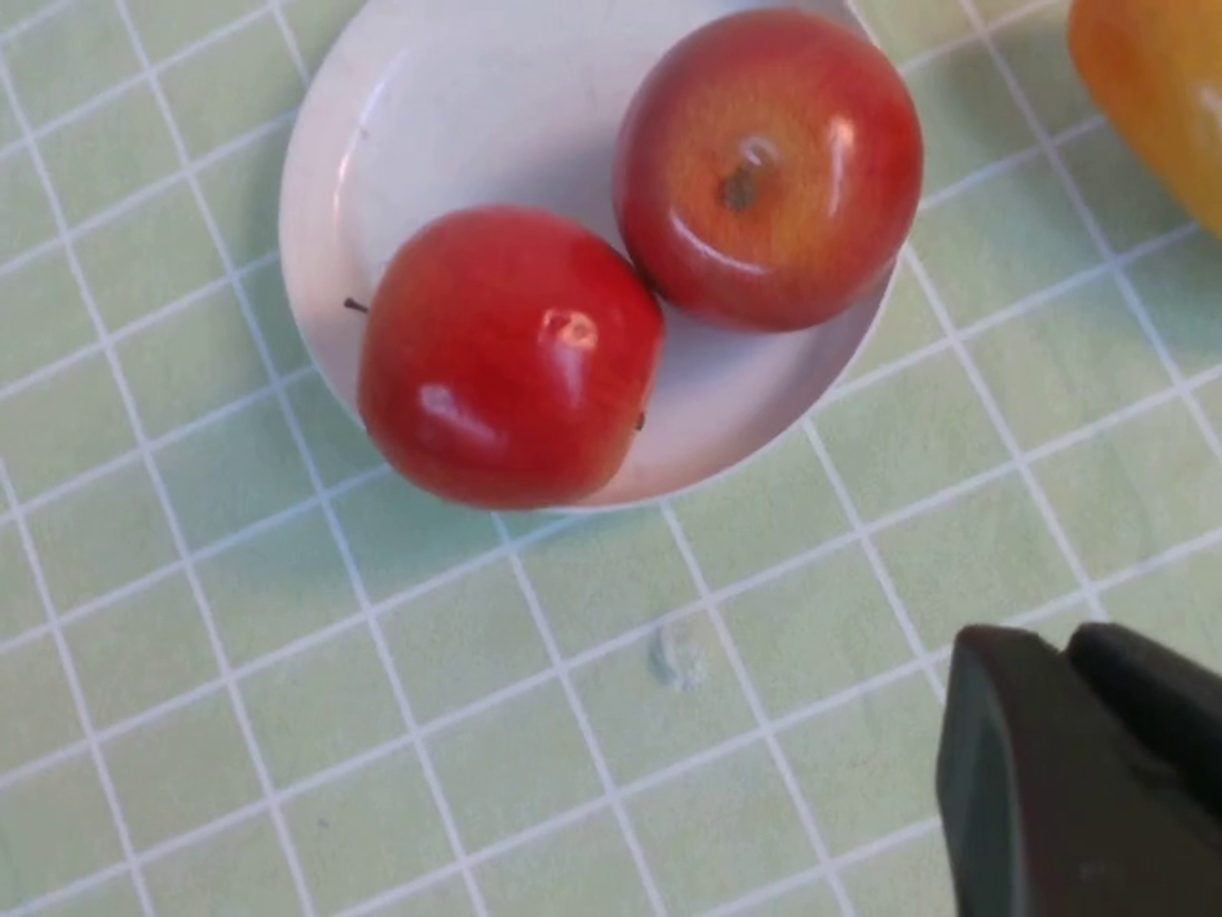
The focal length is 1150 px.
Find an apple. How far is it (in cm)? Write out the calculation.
Position in the image: (770, 151)
Opposite edges: (615, 170), (921, 170)
Apparent size = 921 - 615 = 306 px
Real size ≈ 7.3 cm
Depth = focal length * real size / apparent size = 1150 * 7.3 / 306 = 27.4 cm
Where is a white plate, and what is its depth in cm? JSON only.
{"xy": [443, 104], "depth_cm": 36.6}
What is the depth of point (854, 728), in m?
0.32
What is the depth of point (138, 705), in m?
0.36
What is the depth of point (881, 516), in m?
0.33
